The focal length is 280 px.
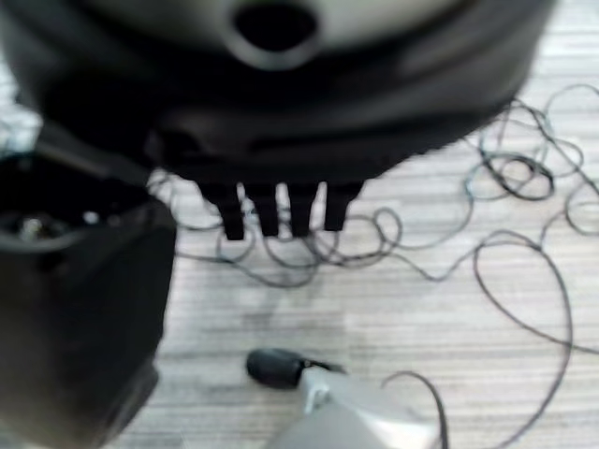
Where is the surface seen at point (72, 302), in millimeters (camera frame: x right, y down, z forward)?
(-55, 17, 70)

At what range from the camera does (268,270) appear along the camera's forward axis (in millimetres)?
591

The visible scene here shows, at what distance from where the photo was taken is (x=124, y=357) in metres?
0.093

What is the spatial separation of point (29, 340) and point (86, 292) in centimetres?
1.7

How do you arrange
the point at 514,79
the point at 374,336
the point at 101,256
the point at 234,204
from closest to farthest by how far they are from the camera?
the point at 514,79 < the point at 101,256 < the point at 234,204 < the point at 374,336

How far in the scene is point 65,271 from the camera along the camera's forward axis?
6.6 cm

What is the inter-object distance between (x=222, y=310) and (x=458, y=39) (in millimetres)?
582

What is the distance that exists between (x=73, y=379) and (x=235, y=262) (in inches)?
20.69

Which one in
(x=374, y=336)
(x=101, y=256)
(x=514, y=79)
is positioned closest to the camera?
(x=514, y=79)

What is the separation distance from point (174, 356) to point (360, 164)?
597mm

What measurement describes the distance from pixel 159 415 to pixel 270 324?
251mm

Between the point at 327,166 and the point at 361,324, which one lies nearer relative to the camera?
the point at 327,166

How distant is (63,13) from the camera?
0.037m

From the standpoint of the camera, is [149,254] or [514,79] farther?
[149,254]

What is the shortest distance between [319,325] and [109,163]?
52.4 centimetres

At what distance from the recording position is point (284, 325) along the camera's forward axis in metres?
0.550

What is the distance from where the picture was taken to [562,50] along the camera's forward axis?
2.311 feet

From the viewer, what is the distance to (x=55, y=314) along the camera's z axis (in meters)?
0.068

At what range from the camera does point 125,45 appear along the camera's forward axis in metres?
0.041

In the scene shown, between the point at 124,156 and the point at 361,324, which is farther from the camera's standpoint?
the point at 361,324

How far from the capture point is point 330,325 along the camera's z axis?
0.542m

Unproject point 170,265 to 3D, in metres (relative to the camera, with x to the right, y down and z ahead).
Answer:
(-0.047, 0.012, 0.106)

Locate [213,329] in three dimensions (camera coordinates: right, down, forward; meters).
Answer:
(-0.162, 0.190, 0.555)
